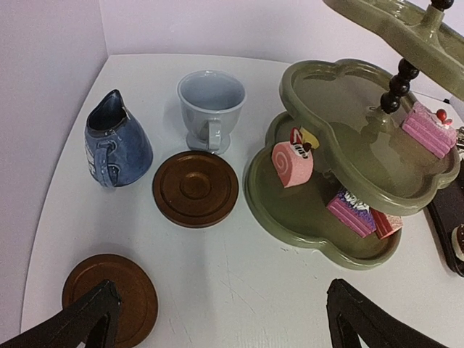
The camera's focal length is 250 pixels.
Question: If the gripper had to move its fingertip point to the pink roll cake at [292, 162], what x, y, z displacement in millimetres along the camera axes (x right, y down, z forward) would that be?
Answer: (84, -61, 207)

